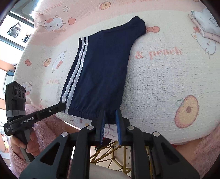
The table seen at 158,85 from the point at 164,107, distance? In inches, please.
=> 1.5 inches
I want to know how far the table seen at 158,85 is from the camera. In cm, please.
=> 12.9 centimetres
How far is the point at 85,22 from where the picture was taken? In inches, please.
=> 13.4 inches
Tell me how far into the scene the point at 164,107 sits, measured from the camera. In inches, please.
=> 4.5 inches
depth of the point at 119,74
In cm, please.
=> 16.3 centimetres
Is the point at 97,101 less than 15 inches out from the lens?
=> yes
